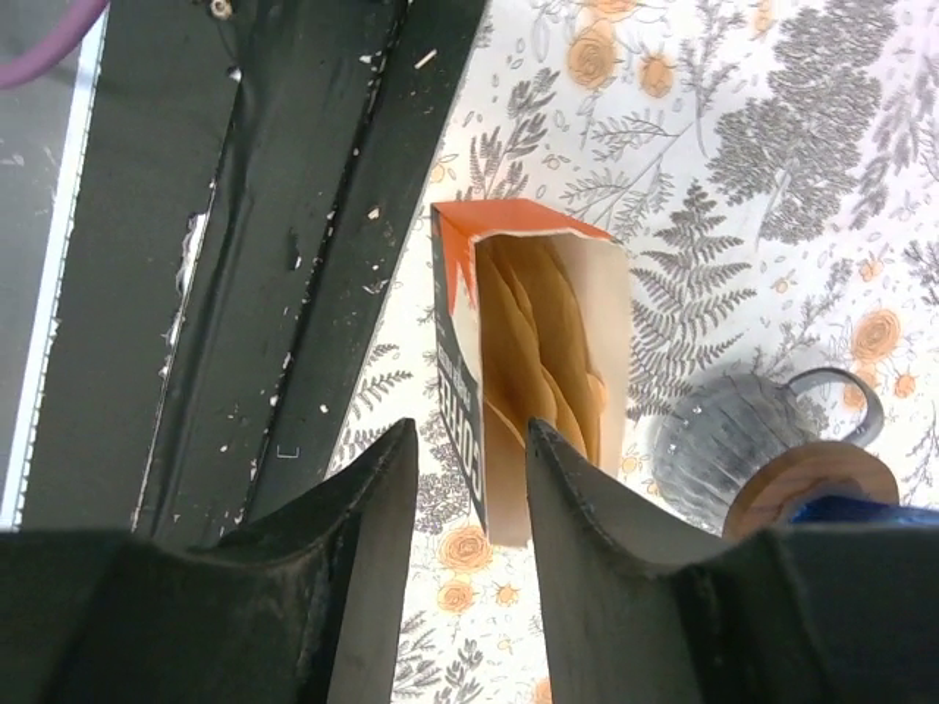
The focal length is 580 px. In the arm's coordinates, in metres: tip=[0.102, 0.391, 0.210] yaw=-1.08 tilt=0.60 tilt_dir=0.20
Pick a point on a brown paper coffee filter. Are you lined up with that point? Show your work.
Brown paper coffee filter: at (559, 321)
Where the gripper would land if it went straight down: (405, 295)
Offset right in the image: about 0.062 m
Offset up in the image: about 0.001 m
Image right, in the arm's axes = (cos(yaw), sin(yaw)) = (cos(-1.08), sin(-1.08)) = (0.471, -0.882)
Image up, in the arm's axes = (-sin(yaw), cos(yaw)) = (0.882, 0.471)
Move = offset right * image right + offset up * image up = 0.062 * (0.471, -0.882) + 0.001 * (0.882, 0.471) = (0.030, -0.054) m
Goal = tip + move = (0.102, 0.391) + (0.030, -0.054) = (0.132, 0.337) m
Length of the move = sqrt(0.030^2 + (-0.054)^2) = 0.062 m
Lined up (within 0.02 m)? 0.062 >= 0.02, so no
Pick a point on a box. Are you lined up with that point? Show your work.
Box: at (608, 314)
Where the gripper would land if it went straight down: (405, 295)
Offset right in the image: about 0.076 m
Offset up in the image: about 0.008 m (measured parallel to the ground, though from here the point appears below the landing spot)
Image right, in the arm's axes = (cos(yaw), sin(yaw)) = (cos(-1.08), sin(-1.08)) = (0.471, -0.882)
Image up, in the arm's axes = (-sin(yaw), cos(yaw)) = (0.882, 0.471)
Move = offset right * image right + offset up * image up = 0.076 * (0.471, -0.882) + 0.008 * (0.882, 0.471) = (0.043, -0.063) m
Goal = tip + move = (0.102, 0.391) + (0.043, -0.063) = (0.145, 0.328) m
Length of the move = sqrt(0.043^2 + (-0.063)^2) = 0.076 m
Lined up (within 0.02 m)? 0.076 >= 0.02, so no
